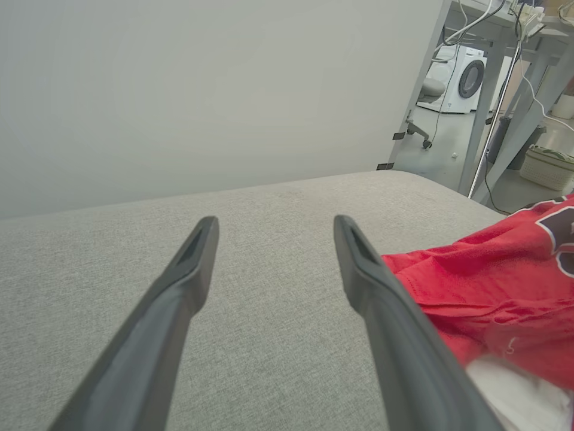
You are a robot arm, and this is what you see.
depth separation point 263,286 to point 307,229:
9.5 cm
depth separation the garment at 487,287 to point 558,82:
56.5 cm
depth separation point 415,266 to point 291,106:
31.1 cm
